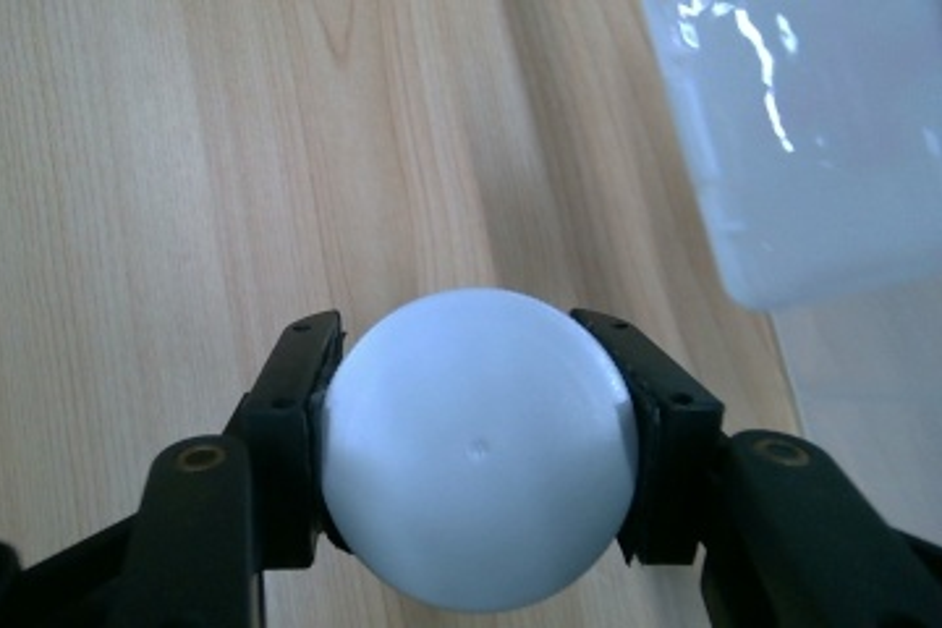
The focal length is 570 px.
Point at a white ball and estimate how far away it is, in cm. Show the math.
Pixel: (480, 440)
Edges: (323, 450), (634, 450)
Size in the image = 634 - 323 = 311 px
Actual size ~ 4.0 cm
Distance from the camera = focal length * actual size / size in the image = 570 * 4.0 / 311 = 7.3 cm
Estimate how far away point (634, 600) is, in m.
0.15
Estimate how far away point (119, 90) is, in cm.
15.9
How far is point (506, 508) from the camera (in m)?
0.07
